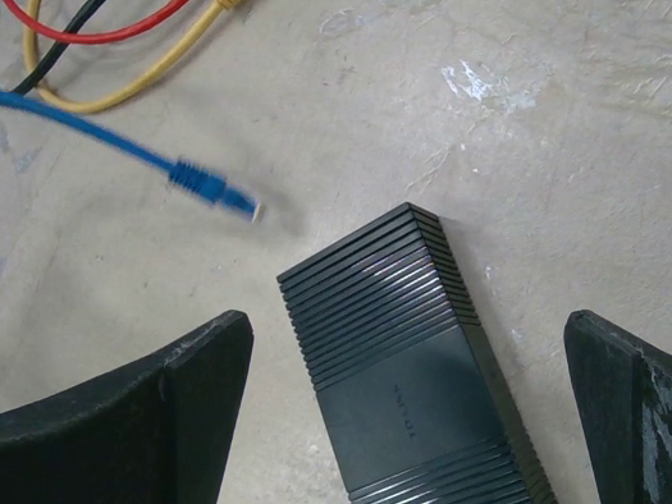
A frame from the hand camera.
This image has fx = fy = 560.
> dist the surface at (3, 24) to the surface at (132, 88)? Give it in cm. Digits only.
17.5
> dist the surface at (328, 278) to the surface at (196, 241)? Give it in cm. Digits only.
10.6
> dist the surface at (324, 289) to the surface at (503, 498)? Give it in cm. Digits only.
9.9
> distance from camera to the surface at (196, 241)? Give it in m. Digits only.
0.299
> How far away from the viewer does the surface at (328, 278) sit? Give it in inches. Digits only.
8.6
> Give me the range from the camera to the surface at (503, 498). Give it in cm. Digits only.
17.0
